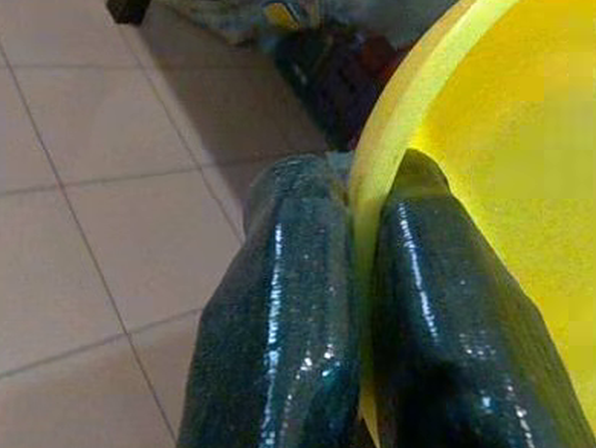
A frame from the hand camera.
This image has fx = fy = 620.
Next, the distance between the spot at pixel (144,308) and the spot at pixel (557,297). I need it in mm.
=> 912 millimetres
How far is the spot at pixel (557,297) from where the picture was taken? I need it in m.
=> 0.141 metres
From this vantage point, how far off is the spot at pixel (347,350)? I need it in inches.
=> 2.4 inches
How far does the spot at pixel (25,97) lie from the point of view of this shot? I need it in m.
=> 1.105 metres
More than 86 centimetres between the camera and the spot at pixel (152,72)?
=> yes
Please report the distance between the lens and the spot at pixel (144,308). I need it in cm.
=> 99.4 centimetres
